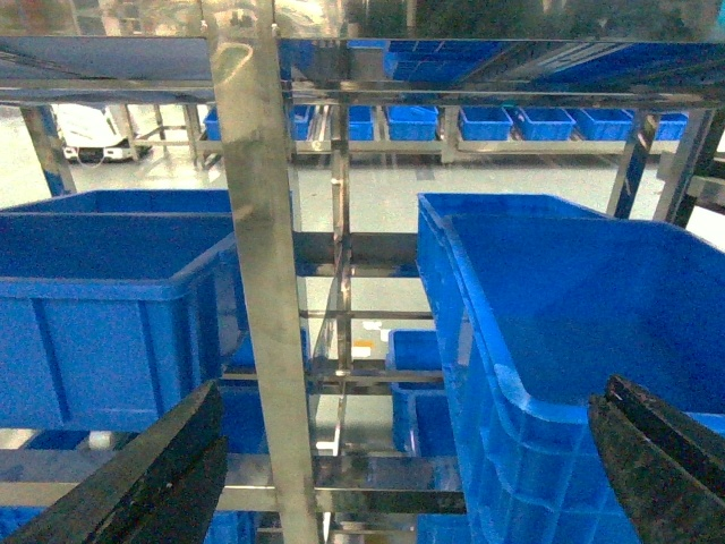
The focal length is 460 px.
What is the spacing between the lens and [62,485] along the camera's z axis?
0.44 metres

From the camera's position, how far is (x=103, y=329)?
0.43m

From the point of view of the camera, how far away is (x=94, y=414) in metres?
0.47

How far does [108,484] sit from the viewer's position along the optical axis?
69 millimetres

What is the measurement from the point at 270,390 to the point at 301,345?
0.168 ft

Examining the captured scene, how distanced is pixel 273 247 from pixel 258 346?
0.08m

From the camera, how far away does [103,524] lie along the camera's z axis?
0.06 metres

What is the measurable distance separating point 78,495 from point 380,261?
1046mm

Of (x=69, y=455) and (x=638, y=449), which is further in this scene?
(x=69, y=455)

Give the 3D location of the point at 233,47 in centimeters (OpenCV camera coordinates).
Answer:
(-7.1, -12.1, 23.3)

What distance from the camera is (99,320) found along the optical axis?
42.5 cm

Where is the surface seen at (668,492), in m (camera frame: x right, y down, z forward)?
(0.052, 0.037, 0.080)

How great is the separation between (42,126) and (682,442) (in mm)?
1241

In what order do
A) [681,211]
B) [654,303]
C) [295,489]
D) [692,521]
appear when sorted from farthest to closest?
[681,211], [654,303], [295,489], [692,521]

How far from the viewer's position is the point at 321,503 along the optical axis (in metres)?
0.44

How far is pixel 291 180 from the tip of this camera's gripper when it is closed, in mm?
211

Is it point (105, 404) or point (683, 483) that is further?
point (105, 404)

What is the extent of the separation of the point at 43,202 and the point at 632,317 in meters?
1.11

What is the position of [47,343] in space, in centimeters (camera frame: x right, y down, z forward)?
(-31.2, 5.8, 43.8)

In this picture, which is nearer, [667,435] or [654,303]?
[667,435]

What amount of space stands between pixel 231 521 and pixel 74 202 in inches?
30.09

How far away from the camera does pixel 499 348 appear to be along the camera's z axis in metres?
0.33

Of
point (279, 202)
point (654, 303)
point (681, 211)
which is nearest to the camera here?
point (279, 202)

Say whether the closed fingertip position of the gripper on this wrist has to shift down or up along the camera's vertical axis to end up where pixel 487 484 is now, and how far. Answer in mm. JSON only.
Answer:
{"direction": "down", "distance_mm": 126}

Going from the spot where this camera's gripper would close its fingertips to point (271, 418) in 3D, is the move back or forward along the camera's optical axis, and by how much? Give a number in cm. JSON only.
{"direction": "forward", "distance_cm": 27.3}

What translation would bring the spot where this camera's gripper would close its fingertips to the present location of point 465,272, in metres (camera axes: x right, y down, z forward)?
(0.085, -0.034, 0.365)

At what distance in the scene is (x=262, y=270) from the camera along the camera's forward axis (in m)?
0.30
